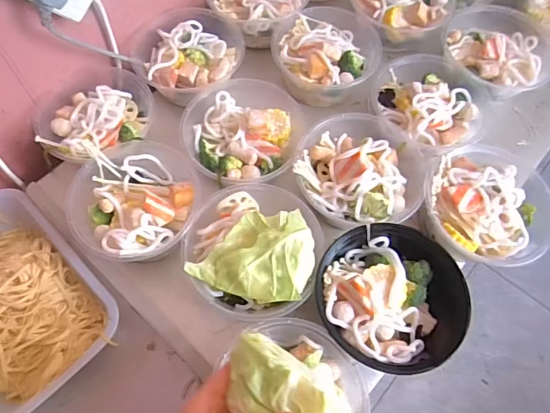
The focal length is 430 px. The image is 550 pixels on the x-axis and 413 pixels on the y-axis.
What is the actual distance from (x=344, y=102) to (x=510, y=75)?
24.4cm

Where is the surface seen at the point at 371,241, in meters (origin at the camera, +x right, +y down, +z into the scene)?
(0.118, 0.043, 0.539)

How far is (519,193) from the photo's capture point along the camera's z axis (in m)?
0.56

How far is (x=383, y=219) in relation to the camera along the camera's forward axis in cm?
56.4

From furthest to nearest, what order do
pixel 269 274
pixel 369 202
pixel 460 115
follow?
pixel 460 115 → pixel 369 202 → pixel 269 274

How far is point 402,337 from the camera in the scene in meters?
0.51

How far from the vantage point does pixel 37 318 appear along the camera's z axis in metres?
0.55

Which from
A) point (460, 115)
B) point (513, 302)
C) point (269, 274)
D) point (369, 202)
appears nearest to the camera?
point (269, 274)

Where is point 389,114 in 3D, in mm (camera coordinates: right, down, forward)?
(164, -133, 628)

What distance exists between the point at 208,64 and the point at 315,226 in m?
0.32

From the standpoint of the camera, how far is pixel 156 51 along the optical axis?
0.68 meters

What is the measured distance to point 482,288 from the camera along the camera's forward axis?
1627mm

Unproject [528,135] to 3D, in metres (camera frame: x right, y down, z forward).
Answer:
(0.398, -0.112, 0.701)

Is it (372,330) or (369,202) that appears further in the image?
(369,202)

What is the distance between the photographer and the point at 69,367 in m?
0.53

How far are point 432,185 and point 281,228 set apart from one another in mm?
209

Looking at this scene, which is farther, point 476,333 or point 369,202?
point 476,333

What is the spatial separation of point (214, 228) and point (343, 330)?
0.628 feet

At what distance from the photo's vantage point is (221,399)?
0.31m

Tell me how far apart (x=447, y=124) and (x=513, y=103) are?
0.19 m

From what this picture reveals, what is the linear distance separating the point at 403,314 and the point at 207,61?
0.46 m

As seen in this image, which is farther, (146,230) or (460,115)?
(460,115)

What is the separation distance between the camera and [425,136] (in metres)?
0.62
